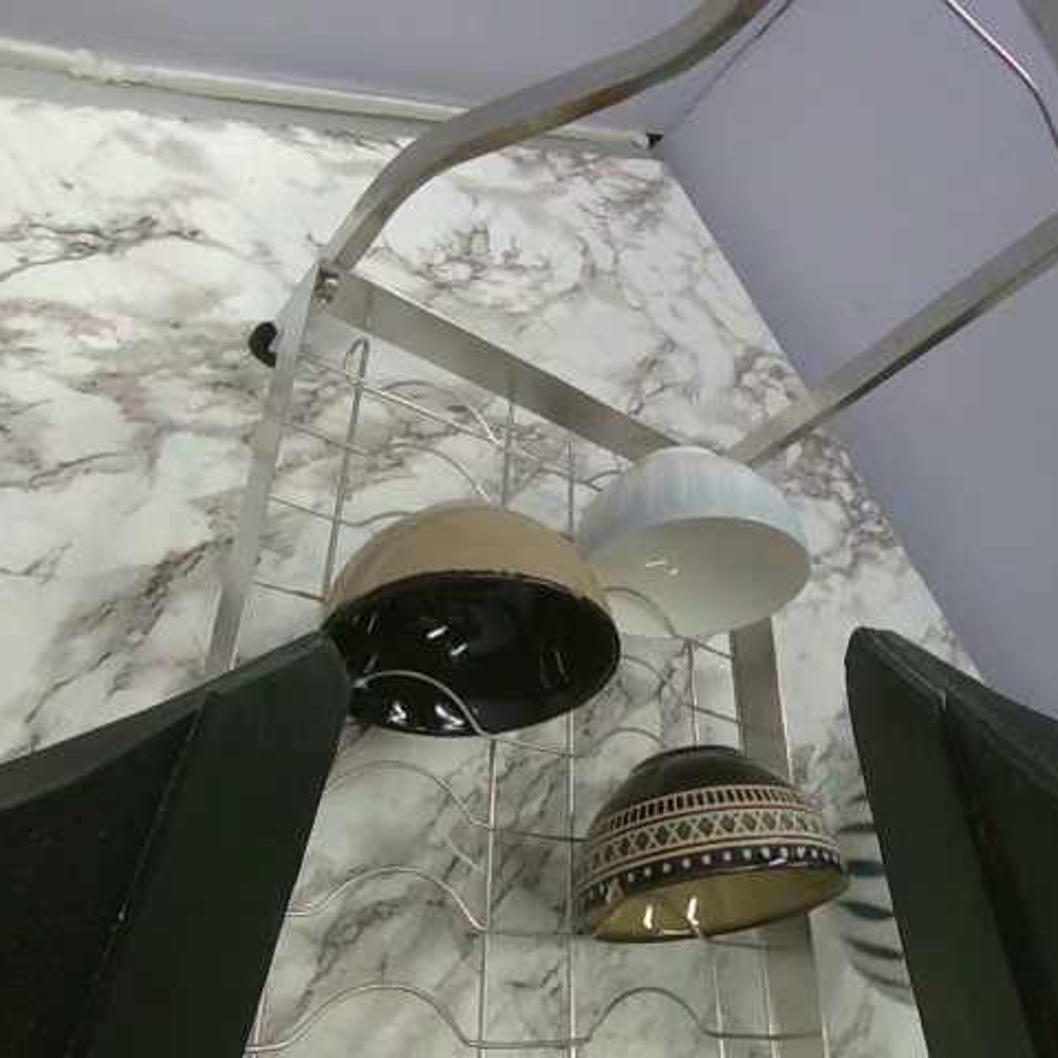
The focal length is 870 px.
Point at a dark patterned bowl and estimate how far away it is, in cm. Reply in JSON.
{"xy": [704, 847], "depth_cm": 30.7}
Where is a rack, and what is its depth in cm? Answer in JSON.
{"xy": [527, 441], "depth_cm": 52.7}
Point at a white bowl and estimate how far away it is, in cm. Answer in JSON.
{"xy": [695, 545], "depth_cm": 39.2}
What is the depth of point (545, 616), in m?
0.335
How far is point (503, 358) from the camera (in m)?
0.428
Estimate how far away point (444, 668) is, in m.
0.347
